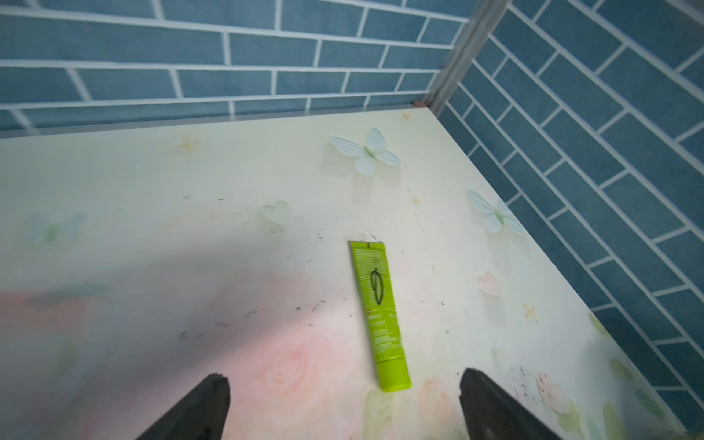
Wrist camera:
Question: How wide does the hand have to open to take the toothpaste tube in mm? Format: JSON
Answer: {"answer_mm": 32}

